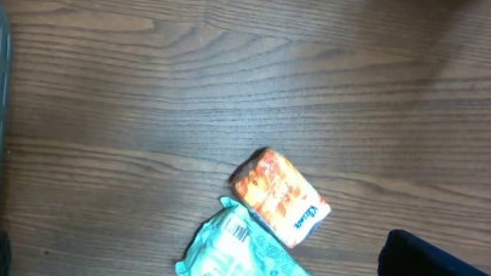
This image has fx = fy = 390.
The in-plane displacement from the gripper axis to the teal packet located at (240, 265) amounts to 42 mm right and 197 mm down.
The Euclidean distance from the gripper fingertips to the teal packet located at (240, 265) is 265 mm.
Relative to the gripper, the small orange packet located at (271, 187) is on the right.
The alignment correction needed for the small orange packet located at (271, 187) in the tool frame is 69 mm right and 138 mm down.
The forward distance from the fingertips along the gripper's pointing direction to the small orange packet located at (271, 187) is 203 mm.
